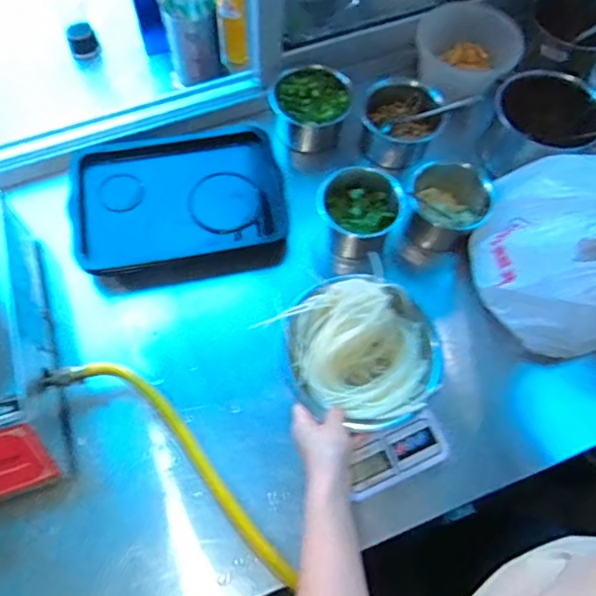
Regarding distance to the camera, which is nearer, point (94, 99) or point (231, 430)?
point (231, 430)

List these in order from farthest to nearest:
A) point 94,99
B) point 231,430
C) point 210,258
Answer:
point 94,99, point 210,258, point 231,430

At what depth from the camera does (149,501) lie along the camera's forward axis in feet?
2.11

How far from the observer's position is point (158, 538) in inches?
24.69

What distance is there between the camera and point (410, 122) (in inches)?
32.03

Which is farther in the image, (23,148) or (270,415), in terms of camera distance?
(23,148)

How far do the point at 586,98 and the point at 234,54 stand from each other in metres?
0.63

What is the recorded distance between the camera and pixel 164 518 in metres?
0.64

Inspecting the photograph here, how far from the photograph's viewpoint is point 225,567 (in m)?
0.61

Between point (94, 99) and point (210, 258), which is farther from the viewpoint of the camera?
point (94, 99)

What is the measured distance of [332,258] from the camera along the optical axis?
0.76 meters

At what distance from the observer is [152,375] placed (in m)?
0.67

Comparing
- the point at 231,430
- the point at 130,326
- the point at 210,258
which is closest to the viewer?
the point at 231,430

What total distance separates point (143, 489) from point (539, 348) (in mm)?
545

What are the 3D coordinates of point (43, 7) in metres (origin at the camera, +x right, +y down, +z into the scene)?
(-0.537, -0.612, 0.986)

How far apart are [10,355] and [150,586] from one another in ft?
1.03

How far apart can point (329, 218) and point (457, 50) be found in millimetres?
432

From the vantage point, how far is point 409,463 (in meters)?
0.63

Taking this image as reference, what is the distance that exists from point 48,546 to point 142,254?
0.38m

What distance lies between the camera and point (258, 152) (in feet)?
2.61

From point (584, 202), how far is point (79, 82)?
3.176 ft

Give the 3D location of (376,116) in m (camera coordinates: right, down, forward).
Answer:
(0.128, -0.305, 0.835)

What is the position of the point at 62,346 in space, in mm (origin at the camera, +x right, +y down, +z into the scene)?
(-350, 70, 727)
